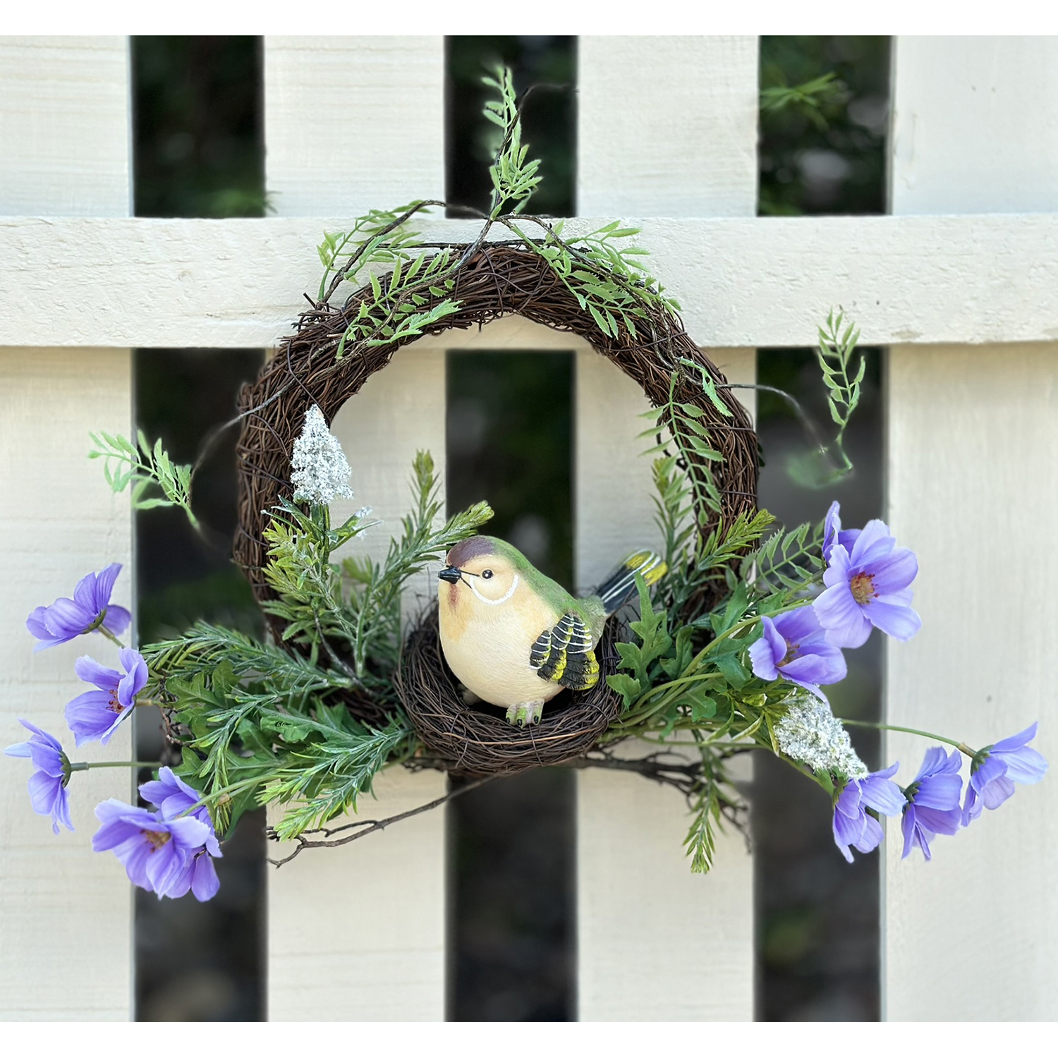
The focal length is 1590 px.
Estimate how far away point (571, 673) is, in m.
0.785
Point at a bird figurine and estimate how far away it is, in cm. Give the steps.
Location: (526, 623)
Endpoints: (441, 632), (664, 573)
Size in the image = √((664 - 441)² + (632 - 573)²) = 231 px
Actual size ≈ 11.2 cm
Distance from the camera = focal length × actual size / size in the image = 1590 × 11.2 / 231 = 77.1 cm
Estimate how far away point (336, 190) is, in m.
0.861
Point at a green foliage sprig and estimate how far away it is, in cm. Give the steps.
Location: (510, 149)
Endpoints: (501, 67), (514, 211)
Size in the image = √((514 - 501)² + (211 - 67)²) = 145 px
Actual size ≈ 7.1 cm
Distance from the camera = focal length × actual size / size in the image = 1590 × 7.1 / 145 = 77.9 cm
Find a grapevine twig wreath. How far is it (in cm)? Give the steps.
Location: (400, 685)
Endpoints: (29, 619), (911, 560)
Size in the image = √((911 - 29)² + (619 - 560)²) = 884 px
Actual size ≈ 44.1 cm
Distance from the camera = focal length × actual size / size in the image = 1590 × 44.1 / 884 = 79.3 cm
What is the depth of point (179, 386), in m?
1.138
